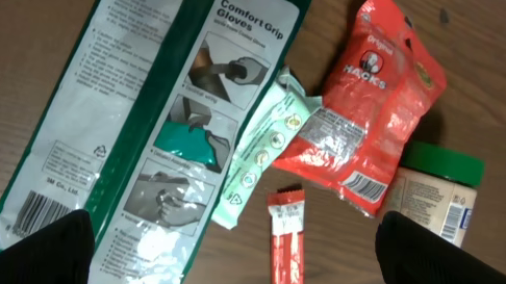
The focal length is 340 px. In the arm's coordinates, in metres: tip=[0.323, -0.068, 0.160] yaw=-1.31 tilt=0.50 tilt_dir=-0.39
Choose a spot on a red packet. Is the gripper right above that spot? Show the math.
Red packet: at (286, 202)
Going straight down, the gripper lands at: (166, 148)
Error right in the picture ≈ 0.103 m
Error up in the picture ≈ -0.055 m
Picture right, in the arm's axes = (cos(yaw), sin(yaw)) = (cos(-1.31), sin(-1.31)) = (0.258, -0.966)
Picture up, in the arm's axes = (-sin(yaw), cos(yaw)) = (0.966, 0.258)
Move = error right × picture right + error up × picture up = 0.103 × (0.258, -0.966) + (-0.055) × (0.966, 0.258) = (-0.027, -0.114) m
New position = tip + move = (0.323, -0.068) + (-0.027, -0.114) = (0.296, -0.182) m
Distance to move = √((-0.027)² + (-0.114)²) = 0.117 m
Lined up (within 0.02 m)? 0.117 ≥ 0.02, so no
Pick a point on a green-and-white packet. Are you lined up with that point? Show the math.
Green-and-white packet: at (284, 110)
Going straight down, the gripper lands at: (166, 148)
Error right in the picture ≈ 0.089 m
Error up in the picture ≈ 0.024 m
Picture right, in the arm's axes = (cos(yaw), sin(yaw)) = (cos(-1.31), sin(-1.31)) = (0.258, -0.966)
Picture up, in the arm's axes = (-sin(yaw), cos(yaw)) = (0.966, 0.258)
Move = error right × picture right + error up × picture up = 0.089 × (0.258, -0.966) + 0.024 × (0.966, 0.258) = (0.046, -0.080) m
New position = tip + move = (0.323, -0.068) + (0.046, -0.080) = (0.369, -0.148) m
Distance to move = √(0.046² + (-0.080)²) = 0.092 m
Lined up (within 0.02 m)? 0.092 ≥ 0.02, so no
